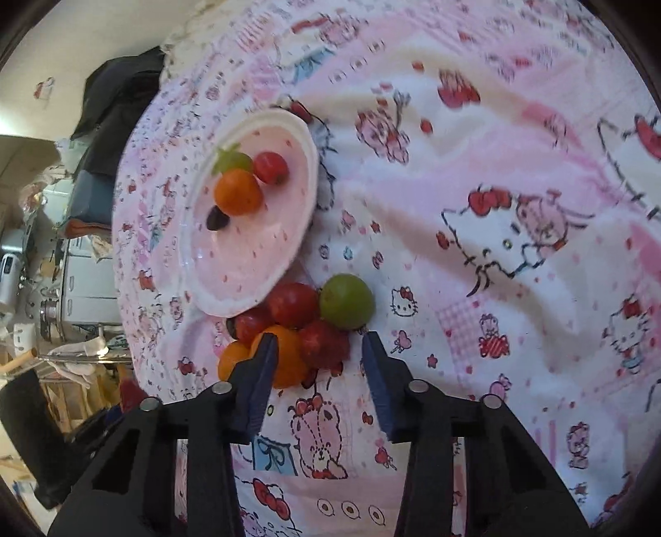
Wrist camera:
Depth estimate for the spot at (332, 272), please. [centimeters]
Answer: Its depth is about 16.8 centimeters.
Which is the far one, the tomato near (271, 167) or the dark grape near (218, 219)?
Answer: Looks like the dark grape.
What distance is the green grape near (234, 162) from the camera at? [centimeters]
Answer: Approximately 22.0 centimeters.
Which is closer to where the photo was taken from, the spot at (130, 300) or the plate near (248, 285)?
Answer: The plate near (248, 285) is nearer the lens.
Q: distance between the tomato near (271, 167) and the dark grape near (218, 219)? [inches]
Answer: I get 3.3 inches.
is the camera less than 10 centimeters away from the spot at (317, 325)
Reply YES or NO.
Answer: NO
